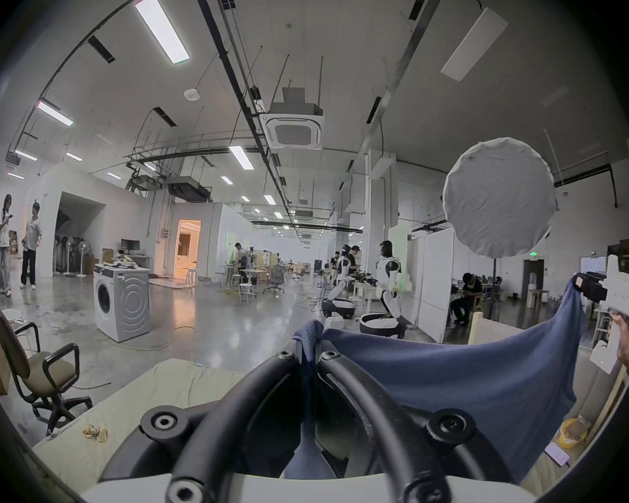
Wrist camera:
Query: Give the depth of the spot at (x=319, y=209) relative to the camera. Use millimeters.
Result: 7864
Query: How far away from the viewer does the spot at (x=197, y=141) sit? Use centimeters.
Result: 524.0
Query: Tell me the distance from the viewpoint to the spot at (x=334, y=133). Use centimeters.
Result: 538.5
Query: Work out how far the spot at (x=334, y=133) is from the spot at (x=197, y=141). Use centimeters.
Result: 447.1
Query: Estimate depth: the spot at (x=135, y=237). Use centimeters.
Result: 506.1
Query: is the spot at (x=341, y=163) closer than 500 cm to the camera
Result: No
